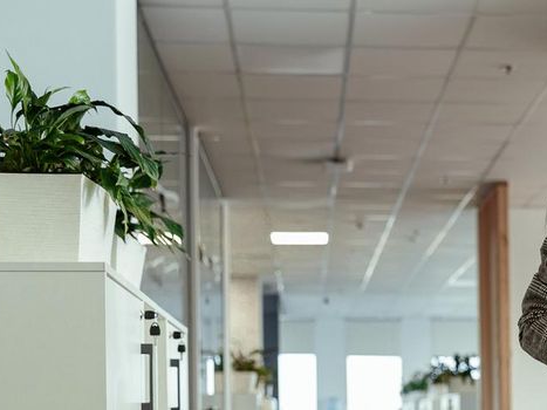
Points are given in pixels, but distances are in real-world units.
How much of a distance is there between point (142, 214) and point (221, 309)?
9429mm

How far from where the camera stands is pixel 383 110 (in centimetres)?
865

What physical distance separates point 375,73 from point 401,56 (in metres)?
0.42

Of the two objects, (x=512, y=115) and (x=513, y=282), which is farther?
(x=513, y=282)

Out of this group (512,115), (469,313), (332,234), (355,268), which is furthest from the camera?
(469,313)

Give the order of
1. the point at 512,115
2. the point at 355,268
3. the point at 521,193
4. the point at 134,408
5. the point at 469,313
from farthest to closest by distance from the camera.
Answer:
the point at 469,313, the point at 355,268, the point at 521,193, the point at 512,115, the point at 134,408

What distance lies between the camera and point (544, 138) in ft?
31.4

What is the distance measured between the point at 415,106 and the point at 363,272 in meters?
10.3

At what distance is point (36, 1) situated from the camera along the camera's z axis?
5.01 m

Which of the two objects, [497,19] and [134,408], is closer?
[134,408]

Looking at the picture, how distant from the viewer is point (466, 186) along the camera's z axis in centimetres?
1164

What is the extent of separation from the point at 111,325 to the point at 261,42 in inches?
178

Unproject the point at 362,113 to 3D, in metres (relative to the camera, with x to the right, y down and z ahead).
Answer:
(0.57, -0.59, 8.73)

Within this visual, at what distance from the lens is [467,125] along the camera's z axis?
29.9 ft

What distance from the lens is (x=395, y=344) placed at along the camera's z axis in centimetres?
2770

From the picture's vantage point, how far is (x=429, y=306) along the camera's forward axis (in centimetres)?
2458

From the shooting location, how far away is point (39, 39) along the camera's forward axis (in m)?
4.97

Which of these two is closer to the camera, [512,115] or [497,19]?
[497,19]

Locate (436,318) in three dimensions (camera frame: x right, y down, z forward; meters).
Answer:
(3.30, 2.30, 27.74)

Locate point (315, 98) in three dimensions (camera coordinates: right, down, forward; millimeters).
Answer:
(256, -643, 8329)

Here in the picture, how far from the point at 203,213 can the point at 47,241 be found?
310 inches

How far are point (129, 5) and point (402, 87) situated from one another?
9.22 feet

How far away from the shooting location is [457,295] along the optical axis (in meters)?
21.9
